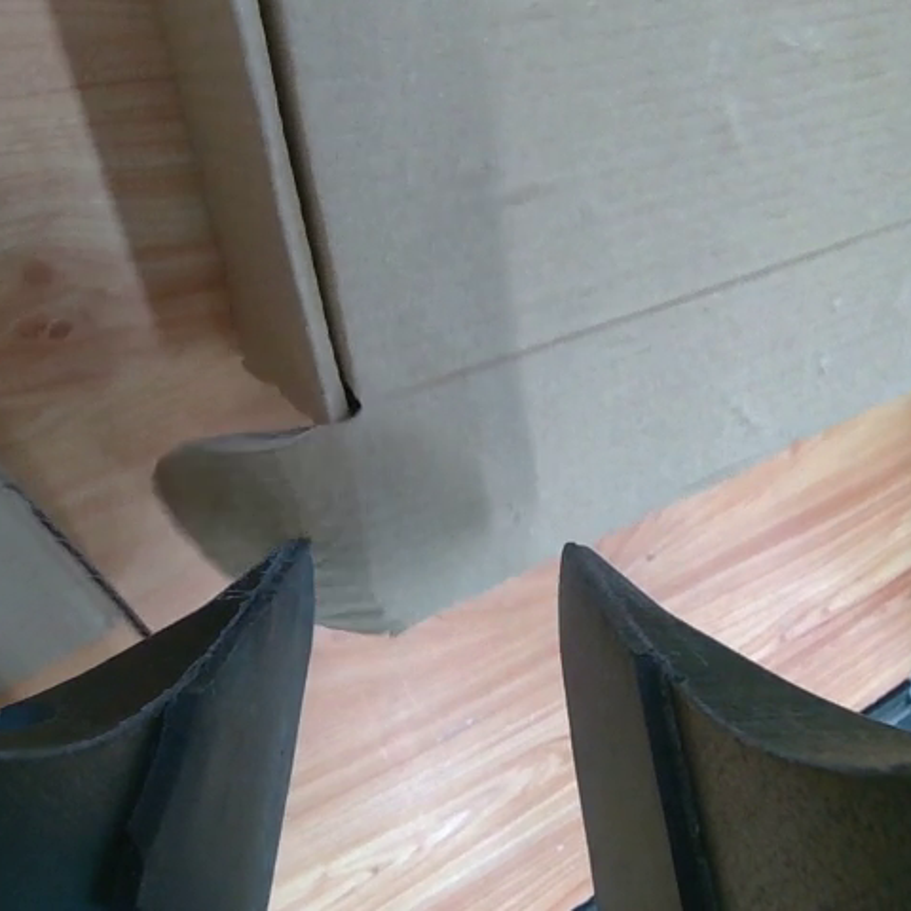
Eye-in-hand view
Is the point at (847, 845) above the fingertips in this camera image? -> no
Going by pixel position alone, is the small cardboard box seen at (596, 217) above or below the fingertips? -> above
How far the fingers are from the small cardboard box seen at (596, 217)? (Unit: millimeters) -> 69
